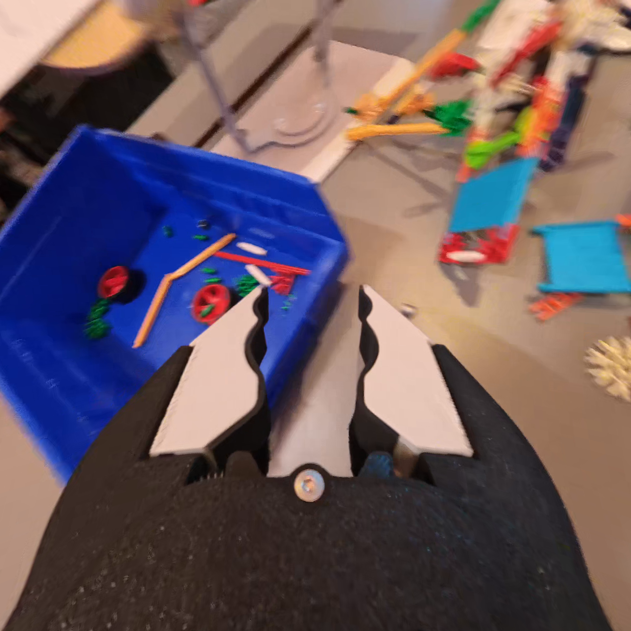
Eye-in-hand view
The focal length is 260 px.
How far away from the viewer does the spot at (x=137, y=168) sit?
Somewhere near 280 millimetres.

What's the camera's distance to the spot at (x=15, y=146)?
1255 millimetres, roughly.

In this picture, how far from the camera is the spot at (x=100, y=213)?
I'd estimate 294 millimetres.

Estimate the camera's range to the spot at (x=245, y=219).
The camera is 244 millimetres from the spot at (x=245, y=219).

